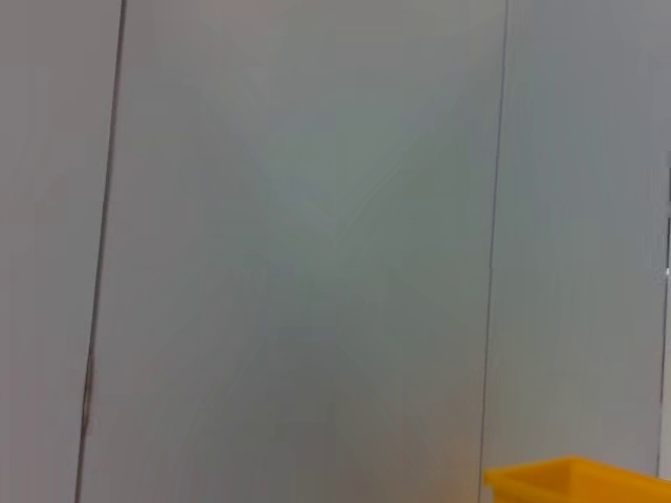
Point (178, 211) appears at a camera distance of 45.1 centimeters.
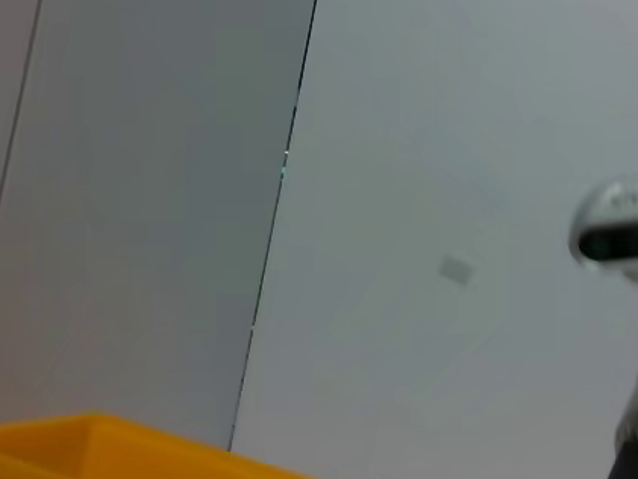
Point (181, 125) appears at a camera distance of 78.4 centimeters.
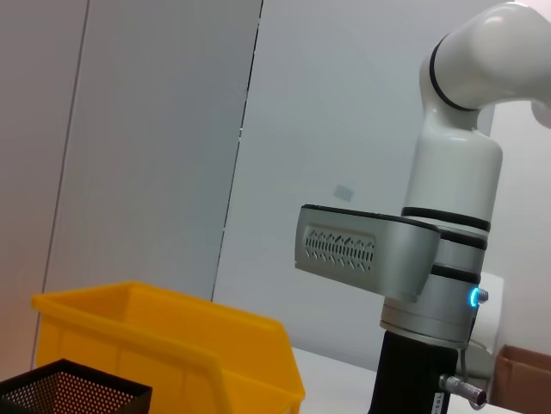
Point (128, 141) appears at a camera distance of 64.3 centimeters.
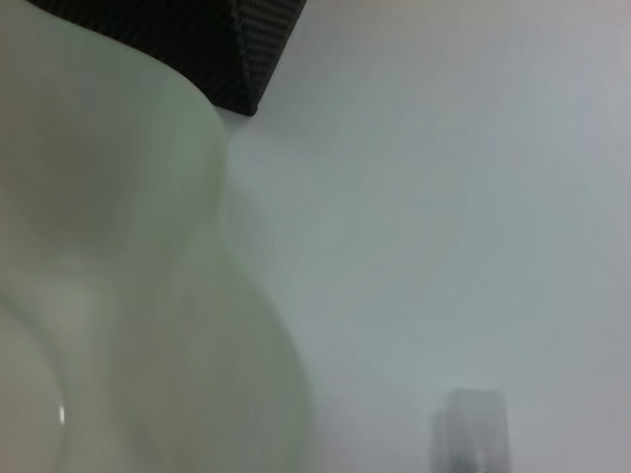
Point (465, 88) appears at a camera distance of 24.0 centimeters.
